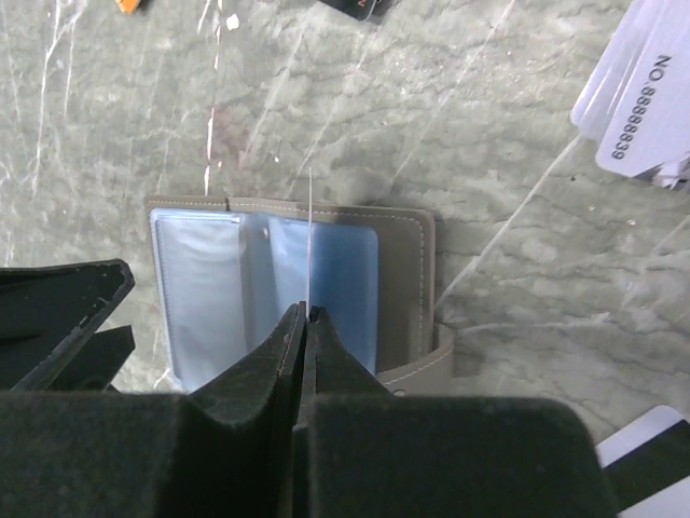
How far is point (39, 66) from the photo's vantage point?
297mm

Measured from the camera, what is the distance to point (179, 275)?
22.5cm

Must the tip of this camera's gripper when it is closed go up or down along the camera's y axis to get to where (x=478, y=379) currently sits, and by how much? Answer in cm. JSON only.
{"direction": "down", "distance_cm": 2.4}

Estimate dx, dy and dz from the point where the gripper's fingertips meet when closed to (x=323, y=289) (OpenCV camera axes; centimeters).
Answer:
(0.3, -0.6, 3.2)

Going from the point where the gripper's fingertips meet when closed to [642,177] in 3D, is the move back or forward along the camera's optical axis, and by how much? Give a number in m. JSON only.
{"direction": "back", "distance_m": 0.030}

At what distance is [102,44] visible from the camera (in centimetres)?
25.1

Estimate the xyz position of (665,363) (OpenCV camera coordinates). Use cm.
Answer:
(8.9, 2.9, 13.2)

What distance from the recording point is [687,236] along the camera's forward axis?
123 millimetres

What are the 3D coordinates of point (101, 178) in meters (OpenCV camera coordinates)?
(-0.151, -0.050, 0.283)

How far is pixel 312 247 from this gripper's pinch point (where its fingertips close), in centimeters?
4.0

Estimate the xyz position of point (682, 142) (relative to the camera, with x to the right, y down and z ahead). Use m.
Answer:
(0.080, -0.028, 0.113)

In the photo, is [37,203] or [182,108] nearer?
[182,108]

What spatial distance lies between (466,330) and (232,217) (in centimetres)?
10.8

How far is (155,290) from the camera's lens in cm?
27.5

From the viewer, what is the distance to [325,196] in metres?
0.187

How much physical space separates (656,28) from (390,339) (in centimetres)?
12.0

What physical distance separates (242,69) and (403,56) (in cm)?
7.7

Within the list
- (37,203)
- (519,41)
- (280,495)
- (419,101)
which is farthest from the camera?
(37,203)

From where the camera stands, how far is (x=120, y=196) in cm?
27.5

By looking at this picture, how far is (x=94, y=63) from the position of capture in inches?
10.22

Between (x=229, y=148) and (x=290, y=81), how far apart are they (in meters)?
0.047

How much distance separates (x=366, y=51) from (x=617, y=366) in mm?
129

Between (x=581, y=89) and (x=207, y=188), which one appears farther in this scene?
(x=207, y=188)

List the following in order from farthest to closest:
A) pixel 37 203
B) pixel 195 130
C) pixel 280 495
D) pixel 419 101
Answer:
pixel 37 203 > pixel 195 130 > pixel 419 101 > pixel 280 495

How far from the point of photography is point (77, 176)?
0.300 metres

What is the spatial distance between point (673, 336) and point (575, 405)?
0.036 metres

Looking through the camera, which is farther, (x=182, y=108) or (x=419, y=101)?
(x=182, y=108)
